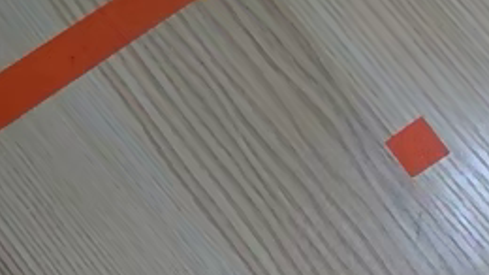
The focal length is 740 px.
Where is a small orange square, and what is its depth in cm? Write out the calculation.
Pixel: (416, 145)
Endpoints: (403, 129), (431, 165)
Apparent span = √((431 - 403)² + (165 - 129)²) = 46 px
Actual span ≈ 1.9 cm
Depth = focal length × actual span / apparent span = 740 × 1.9 / 46 = 30.6 cm
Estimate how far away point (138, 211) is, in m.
0.292
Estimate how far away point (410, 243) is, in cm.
30.0
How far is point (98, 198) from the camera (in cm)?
29.2
